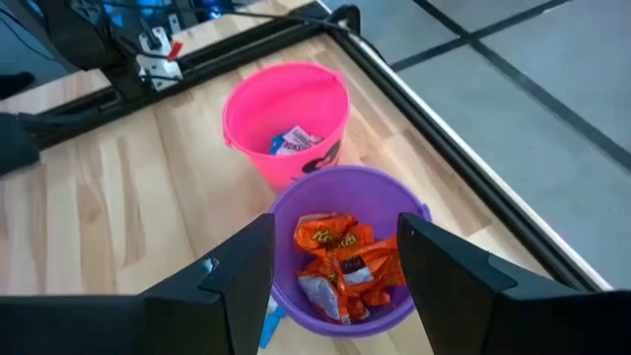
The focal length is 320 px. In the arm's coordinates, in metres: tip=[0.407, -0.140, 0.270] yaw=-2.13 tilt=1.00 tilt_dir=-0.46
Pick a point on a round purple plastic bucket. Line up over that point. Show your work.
Round purple plastic bucket: at (353, 190)
Going straight down, the gripper lands at: (359, 326)
Offset right in the picture ≈ 0.004 m
Offset up in the picture ≈ 0.133 m
Picture right, in the arm's axes = (cos(yaw), sin(yaw)) = (cos(-2.13), sin(-2.13)) = (-0.531, -0.848)
Picture up, in the arm's axes = (-sin(yaw), cos(yaw)) = (0.848, -0.531)
Move = offset right × picture right + offset up × picture up = 0.004 × (-0.531, -0.848) + 0.133 × (0.848, -0.531) = (0.111, -0.074) m
Goal = tip + move = (0.407, -0.140) + (0.111, -0.074) = (0.518, -0.214) m
Distance to move = √(0.111² + (-0.074)²) = 0.133 m
Lined up before moving (within 0.02 m)? 0.133 ≥ 0.02, so no
